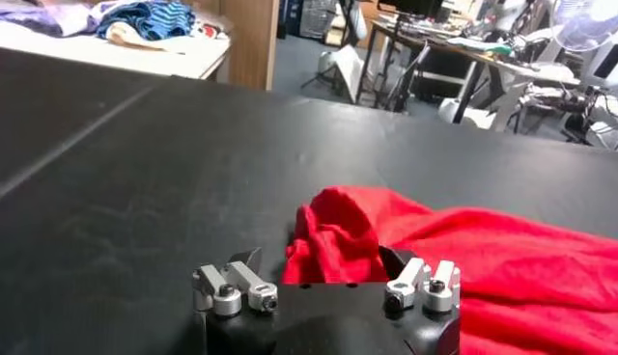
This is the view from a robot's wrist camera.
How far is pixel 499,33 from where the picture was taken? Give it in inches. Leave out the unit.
98.0
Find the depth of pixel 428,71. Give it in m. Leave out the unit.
3.778
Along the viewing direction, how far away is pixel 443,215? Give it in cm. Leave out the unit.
28.2
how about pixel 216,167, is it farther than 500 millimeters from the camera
No.
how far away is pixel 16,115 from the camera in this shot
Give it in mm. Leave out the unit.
350
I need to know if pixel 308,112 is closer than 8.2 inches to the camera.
No.
